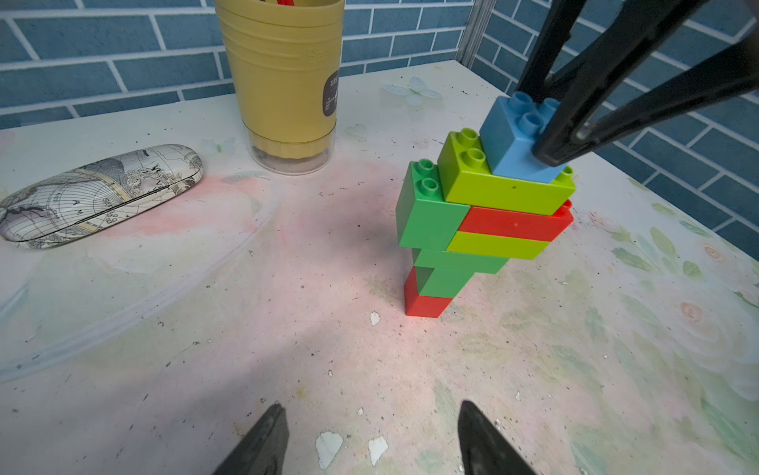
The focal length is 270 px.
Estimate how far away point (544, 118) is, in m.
0.110
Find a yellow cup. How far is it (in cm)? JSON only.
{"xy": [283, 42], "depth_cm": 22.0}
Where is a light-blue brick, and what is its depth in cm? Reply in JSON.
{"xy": [515, 122], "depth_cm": 11.0}
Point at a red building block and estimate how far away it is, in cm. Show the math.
Location: (423, 305)
Opposite edges: (404, 286), (439, 315)
Apparent size = √((439 - 404)² + (315 - 286)²) = 45 px
Real size ≈ 4.1 cm
Depth = focal length · real size / apparent size = 270 · 4.1 / 45 = 24.6 cm
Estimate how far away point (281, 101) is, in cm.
25.8
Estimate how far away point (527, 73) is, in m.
0.114
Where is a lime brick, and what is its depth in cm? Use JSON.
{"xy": [472, 187], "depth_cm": 12.6}
